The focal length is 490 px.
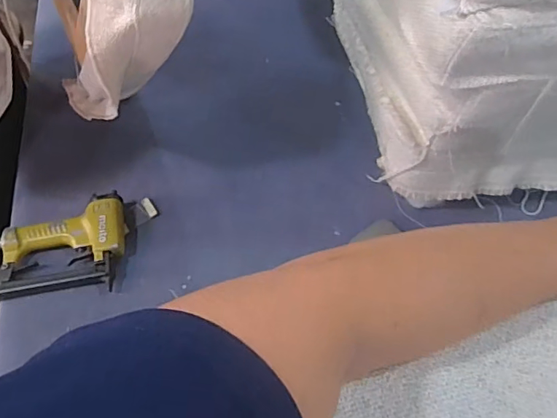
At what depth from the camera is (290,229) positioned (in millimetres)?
731

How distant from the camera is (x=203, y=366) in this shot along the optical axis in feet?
0.550

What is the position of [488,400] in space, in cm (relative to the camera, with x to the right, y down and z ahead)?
(12.1, 11.0, 30.1)

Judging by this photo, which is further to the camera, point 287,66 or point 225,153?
point 287,66

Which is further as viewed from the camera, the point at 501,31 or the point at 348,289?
the point at 501,31

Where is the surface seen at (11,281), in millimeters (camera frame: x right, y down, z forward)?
(-370, 101, 672)

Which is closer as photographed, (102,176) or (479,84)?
(479,84)

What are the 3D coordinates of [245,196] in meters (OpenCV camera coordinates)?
(-0.051, -0.019, 0.756)

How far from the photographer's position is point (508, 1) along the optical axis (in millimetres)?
455

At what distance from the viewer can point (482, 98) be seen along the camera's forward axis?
0.544m

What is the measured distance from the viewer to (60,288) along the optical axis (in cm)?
68.2

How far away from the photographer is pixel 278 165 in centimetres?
78.8

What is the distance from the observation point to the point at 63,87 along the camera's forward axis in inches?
32.76

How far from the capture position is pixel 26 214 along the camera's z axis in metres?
0.749

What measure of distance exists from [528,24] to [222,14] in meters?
0.642

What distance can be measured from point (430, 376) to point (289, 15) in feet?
2.680

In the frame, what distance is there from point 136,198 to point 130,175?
5.1cm

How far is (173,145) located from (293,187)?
209 millimetres

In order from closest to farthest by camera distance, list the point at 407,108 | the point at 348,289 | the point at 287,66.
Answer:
the point at 348,289, the point at 407,108, the point at 287,66

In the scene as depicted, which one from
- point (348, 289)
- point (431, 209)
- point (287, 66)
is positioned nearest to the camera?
point (348, 289)

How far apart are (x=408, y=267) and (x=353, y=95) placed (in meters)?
0.657

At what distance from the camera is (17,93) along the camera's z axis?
2.699 feet

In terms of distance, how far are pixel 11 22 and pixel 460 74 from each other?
1.383 meters
